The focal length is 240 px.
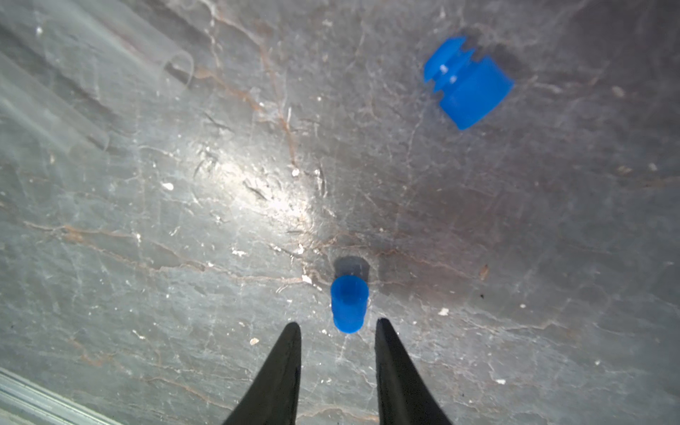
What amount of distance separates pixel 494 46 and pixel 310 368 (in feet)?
0.52

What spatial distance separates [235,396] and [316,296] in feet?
0.34

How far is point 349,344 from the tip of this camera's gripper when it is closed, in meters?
0.03

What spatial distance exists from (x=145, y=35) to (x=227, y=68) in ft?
0.10

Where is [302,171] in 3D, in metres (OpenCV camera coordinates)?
(-0.012, -0.012, 0.092)

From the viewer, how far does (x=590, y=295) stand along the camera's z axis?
97 millimetres

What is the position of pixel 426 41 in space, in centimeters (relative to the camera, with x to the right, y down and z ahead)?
(2.8, -4.6, 7.2)

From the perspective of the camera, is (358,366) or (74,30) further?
(358,366)

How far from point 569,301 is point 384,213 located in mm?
85

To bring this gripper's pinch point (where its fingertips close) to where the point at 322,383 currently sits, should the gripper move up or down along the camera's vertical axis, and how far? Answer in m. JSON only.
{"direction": "down", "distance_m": 0.046}

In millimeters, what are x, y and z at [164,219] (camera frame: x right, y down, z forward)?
(-78, 6, 109)

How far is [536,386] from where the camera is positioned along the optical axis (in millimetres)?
119

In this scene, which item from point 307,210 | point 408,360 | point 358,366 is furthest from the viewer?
point 358,366

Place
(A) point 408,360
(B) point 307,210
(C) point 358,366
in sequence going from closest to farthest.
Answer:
(A) point 408,360
(B) point 307,210
(C) point 358,366

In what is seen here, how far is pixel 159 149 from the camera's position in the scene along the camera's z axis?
0.316 ft

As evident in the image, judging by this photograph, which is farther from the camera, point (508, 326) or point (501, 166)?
point (508, 326)

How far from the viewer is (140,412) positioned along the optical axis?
181 millimetres

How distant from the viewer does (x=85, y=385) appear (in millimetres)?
177

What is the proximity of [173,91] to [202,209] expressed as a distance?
44 millimetres

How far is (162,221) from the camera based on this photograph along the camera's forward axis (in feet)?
0.36

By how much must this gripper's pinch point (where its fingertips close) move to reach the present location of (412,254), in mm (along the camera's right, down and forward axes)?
(32, -32, 4)

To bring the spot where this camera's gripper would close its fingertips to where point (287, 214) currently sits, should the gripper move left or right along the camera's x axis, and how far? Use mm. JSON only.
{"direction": "left", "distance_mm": 20}

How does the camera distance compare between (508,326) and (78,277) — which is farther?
(78,277)

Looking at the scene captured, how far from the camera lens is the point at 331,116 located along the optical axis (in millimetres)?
83

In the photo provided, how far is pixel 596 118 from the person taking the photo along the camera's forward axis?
0.241 feet

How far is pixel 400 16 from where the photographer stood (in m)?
0.07
